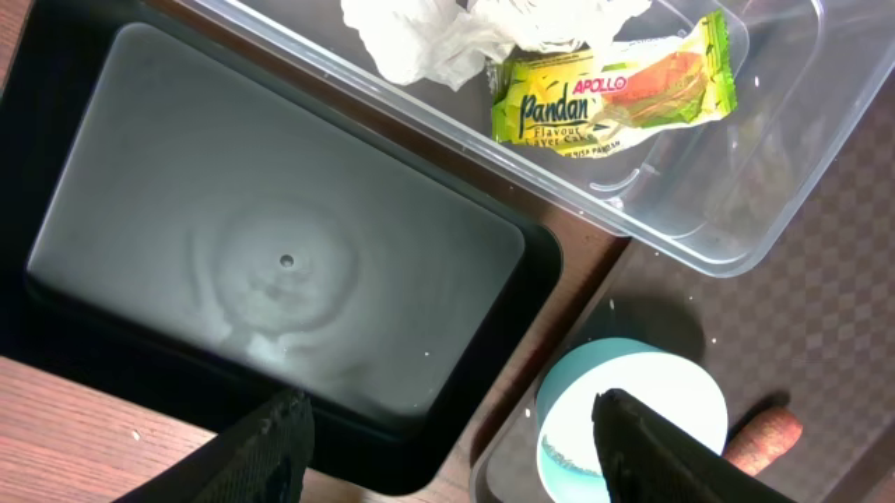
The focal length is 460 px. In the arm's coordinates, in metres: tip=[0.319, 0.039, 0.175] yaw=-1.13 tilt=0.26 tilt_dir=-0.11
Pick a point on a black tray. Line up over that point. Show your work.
Black tray: pixel (60, 336)
Spot straight below the gripper: (407, 236)
Offset right in the picture ≈ -0.195 m
Offset up in the picture ≈ -0.052 m
Picture right, in the arm's axes = (cos(yaw), sin(yaw)) = (cos(-1.13), sin(-1.13)) = (0.427, -0.904)
Picture up, in the arm's axes = (-sin(yaw), cos(yaw)) = (0.904, 0.427)
Move = offset right * picture right + offset up * picture up = -0.195 * (0.427, -0.904) + (-0.052) * (0.904, 0.427) = (-0.130, 0.154) m
New position = tip + move = (0.319, 0.039) + (-0.130, 0.154) = (0.189, 0.193) m
Length of the move = sqrt((-0.130)^2 + 0.154^2) = 0.202 m
Lined up already (within 0.02 m)? 0.202 >= 0.02, so no
